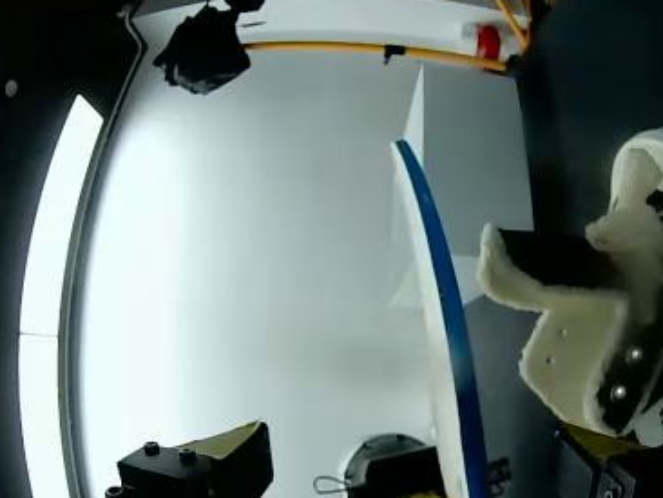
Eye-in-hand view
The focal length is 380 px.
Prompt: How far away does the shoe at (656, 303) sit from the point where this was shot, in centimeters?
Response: 12.6 cm

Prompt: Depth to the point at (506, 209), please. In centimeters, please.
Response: 42.3 cm

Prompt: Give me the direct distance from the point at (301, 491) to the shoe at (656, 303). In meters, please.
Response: 1.784 m

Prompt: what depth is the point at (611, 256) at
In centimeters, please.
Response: 14.4 cm

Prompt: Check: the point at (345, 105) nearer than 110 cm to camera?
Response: no

